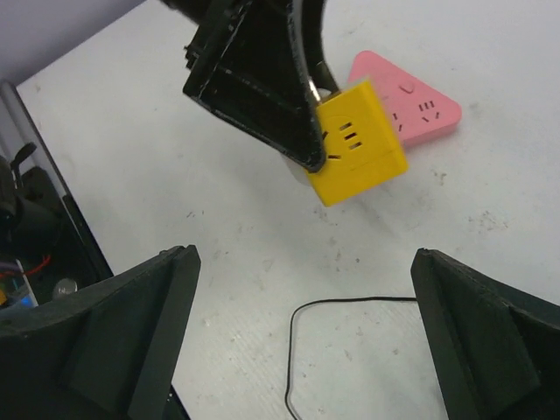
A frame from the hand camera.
From point (264, 211), how far is point (82, 303), in centimeters? Reply in plain English.
Answer: I'd say 34.2 cm.
Compute the norm of the vector from point (206, 305) to point (193, 225). Report lengths in centimeters. Reply in plain English.
Answer: Around 9.4 cm.
What distance is point (264, 211) from the camera at, in centimeters? Reply in plain English.
Answer: Approximately 43.1 cm.
How far does point (358, 299) lie from the point of view of this shot, in centimeters? Reply in plain English.
Answer: Close to 37.1 cm.
Tell me the distance from the viewpoint to point (460, 270). Report lengths in centimeters. Reply in plain English.
Answer: Close to 10.9 cm.
